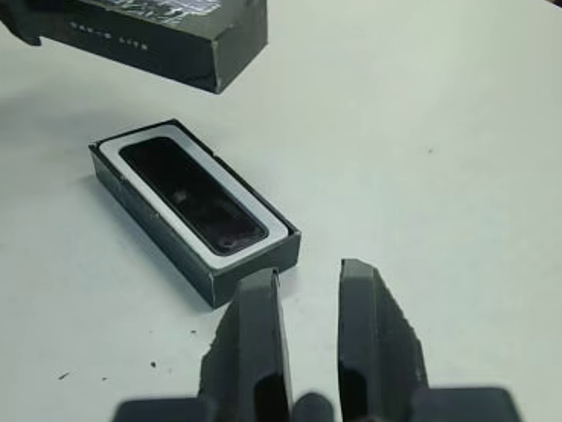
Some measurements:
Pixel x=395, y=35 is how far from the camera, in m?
0.450 metres
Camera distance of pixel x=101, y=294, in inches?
7.8 inches
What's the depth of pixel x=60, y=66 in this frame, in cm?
33.7 centimetres
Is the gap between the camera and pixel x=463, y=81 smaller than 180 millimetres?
no
